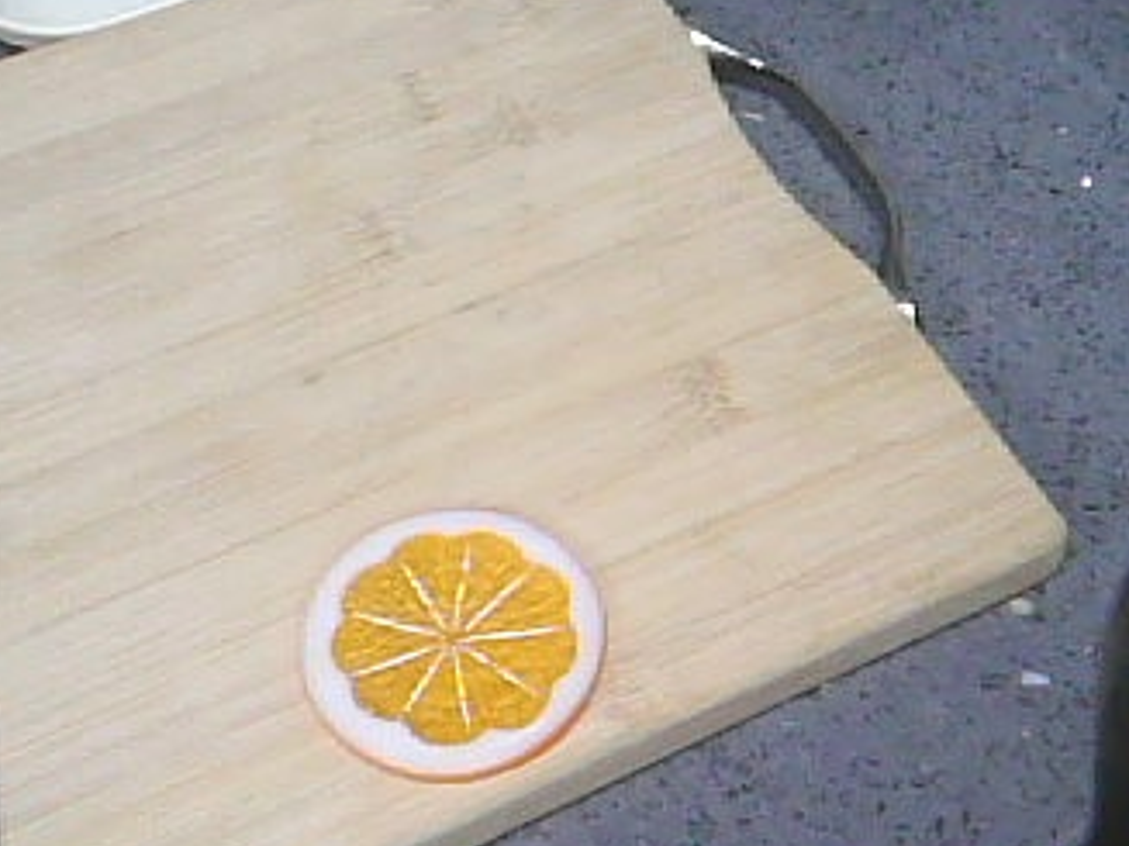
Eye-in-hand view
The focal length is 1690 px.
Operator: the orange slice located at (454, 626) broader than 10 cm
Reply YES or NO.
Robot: NO.
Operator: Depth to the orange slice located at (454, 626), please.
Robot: Around 32.7 cm.
